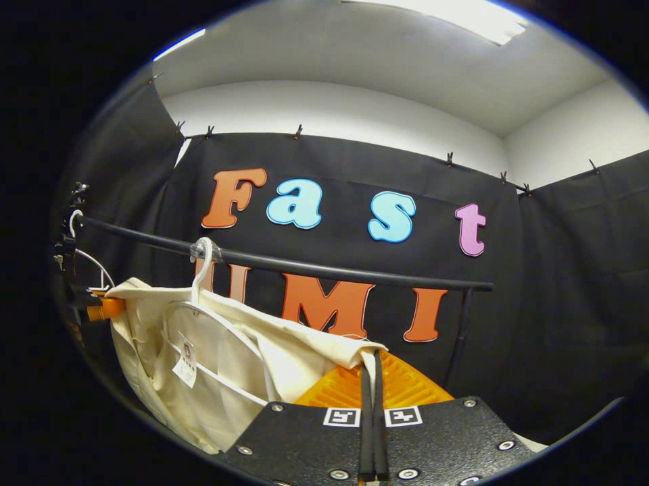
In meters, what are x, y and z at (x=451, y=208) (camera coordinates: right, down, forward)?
(0.587, -0.189, 0.875)

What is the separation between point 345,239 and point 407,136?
0.996 metres

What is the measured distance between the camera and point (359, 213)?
90.5cm

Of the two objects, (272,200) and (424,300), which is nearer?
(424,300)

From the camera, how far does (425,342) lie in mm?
771

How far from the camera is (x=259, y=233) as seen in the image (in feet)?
3.012

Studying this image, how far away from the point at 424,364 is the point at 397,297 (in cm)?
40.2

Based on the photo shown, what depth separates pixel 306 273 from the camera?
28.9 centimetres

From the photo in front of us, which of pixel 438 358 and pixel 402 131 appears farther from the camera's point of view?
pixel 402 131

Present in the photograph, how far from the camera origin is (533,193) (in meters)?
0.812

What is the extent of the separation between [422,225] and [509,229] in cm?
55.5

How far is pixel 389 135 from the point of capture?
121.3 cm

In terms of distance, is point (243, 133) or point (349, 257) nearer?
point (349, 257)

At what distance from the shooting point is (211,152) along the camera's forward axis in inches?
41.03

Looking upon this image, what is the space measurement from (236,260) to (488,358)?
1.203 meters

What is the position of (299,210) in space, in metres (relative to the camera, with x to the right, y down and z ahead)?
(-0.114, -0.162, 0.935)

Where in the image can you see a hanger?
[92, 263]

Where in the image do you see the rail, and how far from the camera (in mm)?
(309, 268), 289 mm

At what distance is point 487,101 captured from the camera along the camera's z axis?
1088 mm
